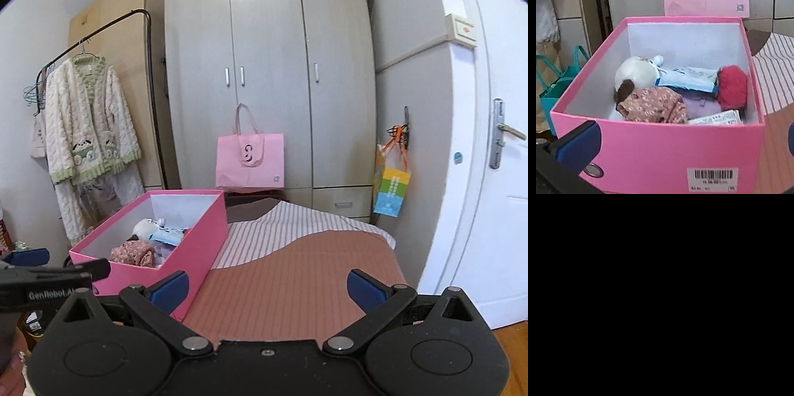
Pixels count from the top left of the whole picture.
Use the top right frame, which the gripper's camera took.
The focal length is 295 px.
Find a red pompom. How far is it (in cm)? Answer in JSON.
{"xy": [732, 87], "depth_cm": 37.6}
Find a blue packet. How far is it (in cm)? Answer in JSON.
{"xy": [688, 81], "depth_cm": 40.1}
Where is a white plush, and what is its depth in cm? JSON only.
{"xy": [635, 71], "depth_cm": 42.5}
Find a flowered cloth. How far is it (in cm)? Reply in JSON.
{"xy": [655, 105], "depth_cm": 33.0}
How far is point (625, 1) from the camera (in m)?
1.20
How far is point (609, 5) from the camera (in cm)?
119.9
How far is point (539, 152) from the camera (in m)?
0.08
